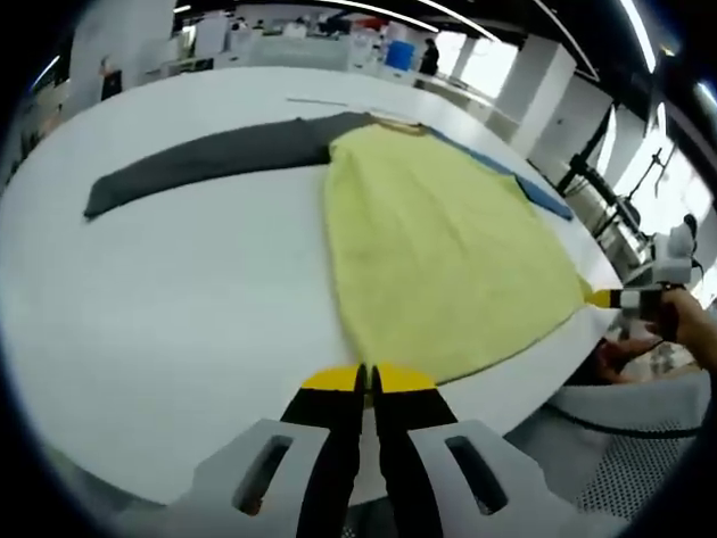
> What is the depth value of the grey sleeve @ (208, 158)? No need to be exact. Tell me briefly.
Roughly 227 millimeters.
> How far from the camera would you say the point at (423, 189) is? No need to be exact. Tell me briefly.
About 260 millimeters.
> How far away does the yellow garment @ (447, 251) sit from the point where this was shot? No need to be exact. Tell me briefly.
About 204 millimeters.
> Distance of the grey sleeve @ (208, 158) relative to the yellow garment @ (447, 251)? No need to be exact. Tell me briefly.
Approximately 286 millimeters.
